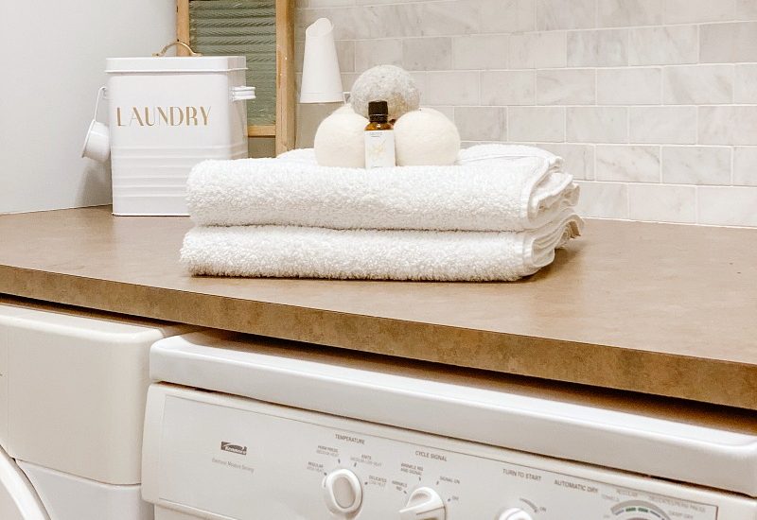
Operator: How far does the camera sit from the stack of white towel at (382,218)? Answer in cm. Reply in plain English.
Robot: In this image, the depth of the stack of white towel at (382,218) is roughly 136.5 cm.
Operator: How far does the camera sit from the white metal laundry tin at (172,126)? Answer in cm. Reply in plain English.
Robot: In this image, the depth of the white metal laundry tin at (172,126) is roughly 183.9 cm.
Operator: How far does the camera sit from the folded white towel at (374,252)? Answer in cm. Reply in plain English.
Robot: In this image, the depth of the folded white towel at (374,252) is roughly 136.6 cm.
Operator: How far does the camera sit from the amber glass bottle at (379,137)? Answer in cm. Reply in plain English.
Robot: In this image, the depth of the amber glass bottle at (379,137) is roughly 143.2 cm.
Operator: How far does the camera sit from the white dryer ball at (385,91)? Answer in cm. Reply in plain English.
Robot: In this image, the depth of the white dryer ball at (385,91) is roughly 146.4 cm.
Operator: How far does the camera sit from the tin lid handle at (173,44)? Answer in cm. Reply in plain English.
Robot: In this image, the depth of the tin lid handle at (173,44) is roughly 193.5 cm.
